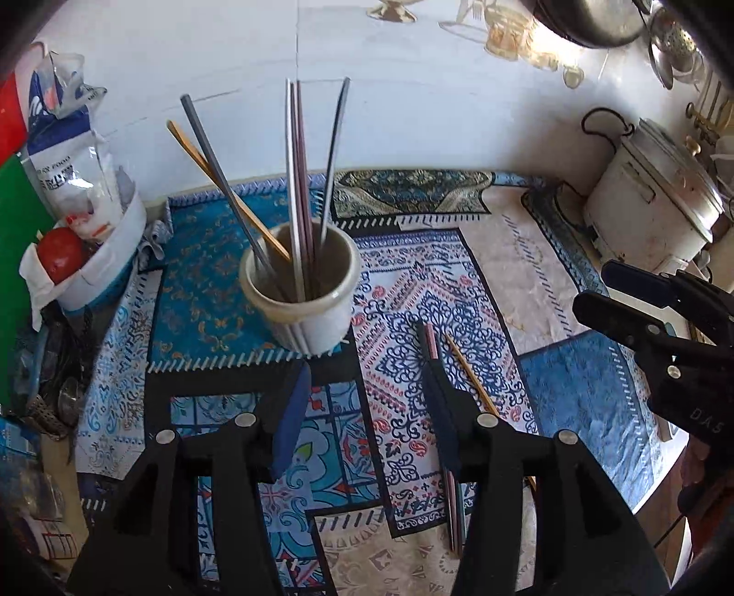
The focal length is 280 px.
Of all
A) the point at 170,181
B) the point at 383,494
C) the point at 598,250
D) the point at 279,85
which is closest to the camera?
the point at 383,494

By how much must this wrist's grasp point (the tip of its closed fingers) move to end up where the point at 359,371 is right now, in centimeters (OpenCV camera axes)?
(-0.7, 3.7, 13.0)

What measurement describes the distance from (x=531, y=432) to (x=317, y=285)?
0.26m

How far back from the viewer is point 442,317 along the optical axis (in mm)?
298

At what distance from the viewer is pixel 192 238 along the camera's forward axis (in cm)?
32.9

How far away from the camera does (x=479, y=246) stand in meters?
0.36

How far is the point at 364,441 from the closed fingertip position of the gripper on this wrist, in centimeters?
13.4

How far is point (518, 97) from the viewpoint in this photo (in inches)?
11.07

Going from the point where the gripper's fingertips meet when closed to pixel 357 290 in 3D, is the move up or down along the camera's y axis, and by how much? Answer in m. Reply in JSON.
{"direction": "up", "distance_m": 0.040}

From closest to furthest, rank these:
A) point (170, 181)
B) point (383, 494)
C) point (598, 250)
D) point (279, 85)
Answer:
point (383, 494), point (279, 85), point (170, 181), point (598, 250)

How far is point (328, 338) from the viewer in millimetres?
244

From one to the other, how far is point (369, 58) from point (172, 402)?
42.2cm

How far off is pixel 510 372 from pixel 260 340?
26.5cm

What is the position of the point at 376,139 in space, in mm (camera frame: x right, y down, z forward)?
(12, -204, 330)

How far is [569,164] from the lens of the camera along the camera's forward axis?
0.38 m

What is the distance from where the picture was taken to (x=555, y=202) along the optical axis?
41.4cm

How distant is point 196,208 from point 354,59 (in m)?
0.29

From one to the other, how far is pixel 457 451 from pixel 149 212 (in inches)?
17.65

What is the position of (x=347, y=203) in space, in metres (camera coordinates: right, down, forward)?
(-0.029, -0.130, 0.386)

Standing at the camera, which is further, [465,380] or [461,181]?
[461,181]

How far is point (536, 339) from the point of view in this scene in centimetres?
29.3

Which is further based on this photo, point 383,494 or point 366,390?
point 366,390

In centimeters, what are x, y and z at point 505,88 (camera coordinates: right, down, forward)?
(18.7, -28.0, 27.0)

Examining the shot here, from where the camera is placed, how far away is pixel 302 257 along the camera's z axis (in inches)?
9.06

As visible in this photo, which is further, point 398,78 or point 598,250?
point 598,250

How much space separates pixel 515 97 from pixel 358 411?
44.0 cm

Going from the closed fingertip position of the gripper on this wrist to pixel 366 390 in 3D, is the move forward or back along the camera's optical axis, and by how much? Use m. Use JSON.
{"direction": "forward", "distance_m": 0.121}
